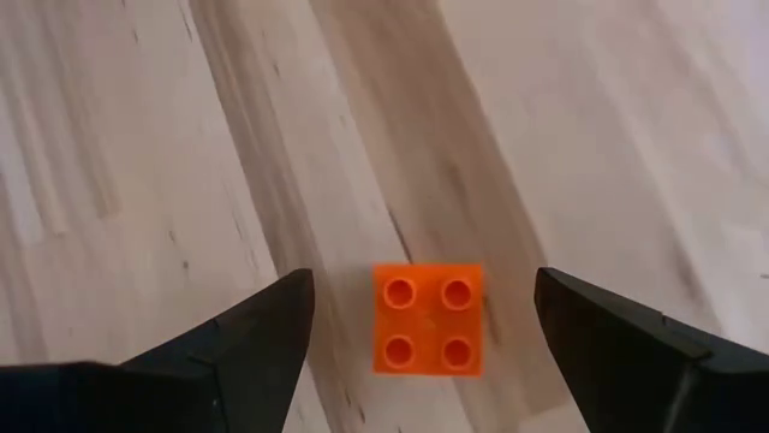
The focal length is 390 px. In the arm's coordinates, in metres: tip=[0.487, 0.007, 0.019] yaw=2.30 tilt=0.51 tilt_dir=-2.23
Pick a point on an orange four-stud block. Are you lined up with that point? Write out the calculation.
Orange four-stud block: at (429, 319)
Going straight down, the gripper lands at: (429, 282)
Offset right in the image ≈ 0.000 m
Offset up in the image ≈ -0.011 m
Image right, in the arm's axes = (cos(yaw), sin(yaw)) = (cos(2.30), sin(2.30)) = (-0.666, 0.746)
Image up, in the arm's axes = (-sin(yaw), cos(yaw)) = (-0.746, -0.666)
Move = offset right * image right + offset up * image up = 0.000 * (-0.666, 0.746) + (-0.011) * (-0.746, -0.666) = (0.008, 0.007) m
Target = tip + move = (0.487, 0.007) + (0.008, 0.007) = (0.495, 0.014) m
Distance to move = sqrt(0.008^2 + 0.007^2) = 0.011 m
Lined up (within 0.02 m)? 0.011 < 0.02, so yes
